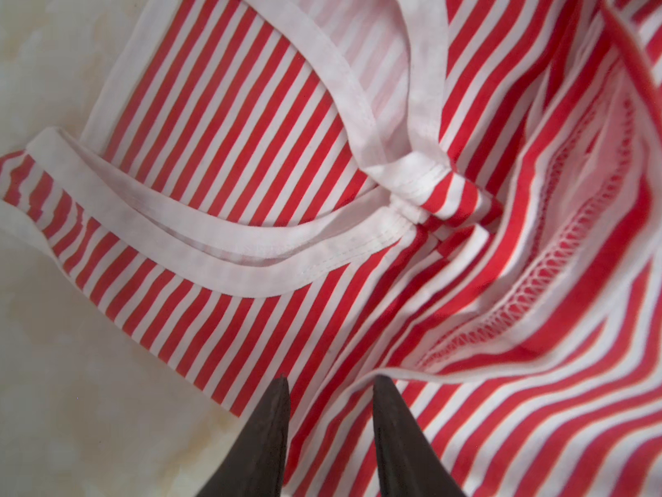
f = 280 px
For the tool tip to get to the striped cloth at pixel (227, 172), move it 4.1 centimetres to the left, 5.8 centimetres up and 6.0 centimetres forward.
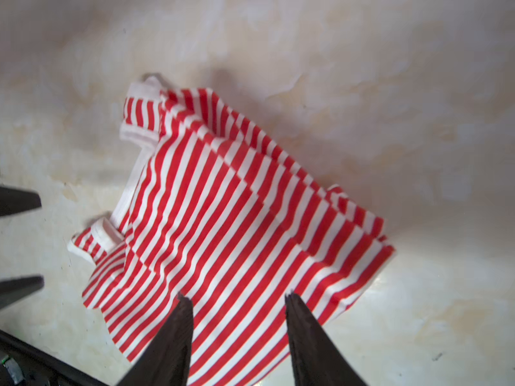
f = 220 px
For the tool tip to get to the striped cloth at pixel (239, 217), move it 0.2 centimetres to the right, 0.5 centimetres up and 5.7 centimetres forward.
